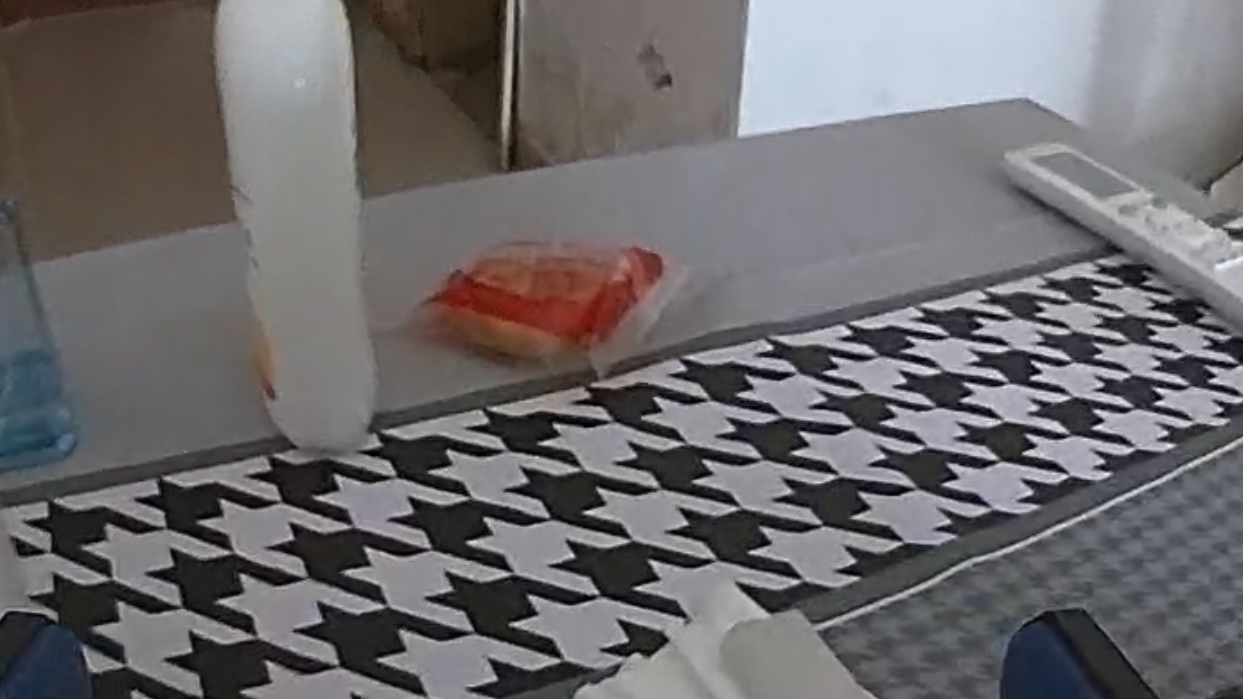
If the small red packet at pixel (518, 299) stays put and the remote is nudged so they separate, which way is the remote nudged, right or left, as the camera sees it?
Right
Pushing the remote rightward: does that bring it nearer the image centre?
No
